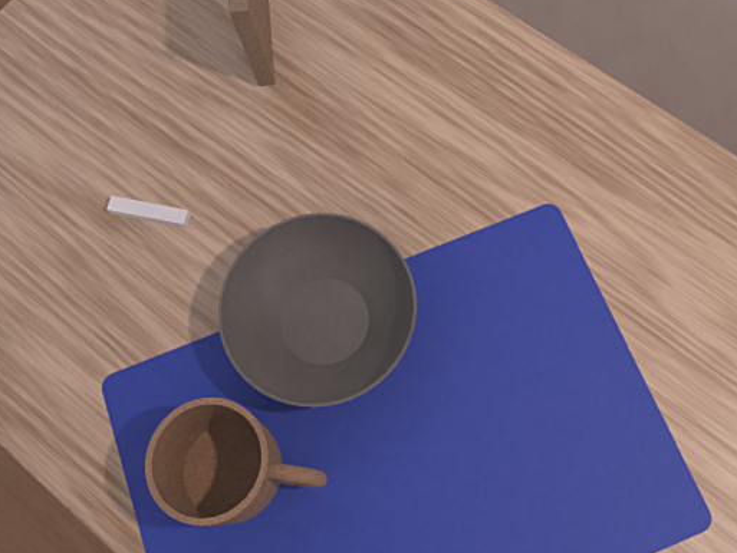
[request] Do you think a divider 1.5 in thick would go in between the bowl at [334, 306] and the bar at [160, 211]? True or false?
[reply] true
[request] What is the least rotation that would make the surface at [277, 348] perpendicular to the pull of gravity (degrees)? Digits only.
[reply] 41
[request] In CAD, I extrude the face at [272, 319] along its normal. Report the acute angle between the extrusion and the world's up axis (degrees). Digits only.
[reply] 41
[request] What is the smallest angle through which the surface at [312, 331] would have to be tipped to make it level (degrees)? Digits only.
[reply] 0
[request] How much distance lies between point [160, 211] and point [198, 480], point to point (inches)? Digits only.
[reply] 7.9
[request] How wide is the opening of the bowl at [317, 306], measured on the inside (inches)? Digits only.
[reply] 5.2
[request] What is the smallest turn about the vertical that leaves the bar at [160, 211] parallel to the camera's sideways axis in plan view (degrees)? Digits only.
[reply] 13
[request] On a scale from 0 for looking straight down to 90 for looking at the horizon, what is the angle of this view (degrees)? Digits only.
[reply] 17
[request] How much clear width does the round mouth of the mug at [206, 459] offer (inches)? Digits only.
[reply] 2.7
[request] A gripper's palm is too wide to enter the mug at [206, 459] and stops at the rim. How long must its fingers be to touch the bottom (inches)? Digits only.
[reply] 2.5
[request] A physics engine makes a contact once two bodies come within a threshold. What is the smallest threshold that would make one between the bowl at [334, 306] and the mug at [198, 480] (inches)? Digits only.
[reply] 0.6
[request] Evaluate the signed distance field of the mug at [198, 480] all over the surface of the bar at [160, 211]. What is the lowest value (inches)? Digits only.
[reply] 5.8
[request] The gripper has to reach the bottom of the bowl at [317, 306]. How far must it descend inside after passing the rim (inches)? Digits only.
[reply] 1.6
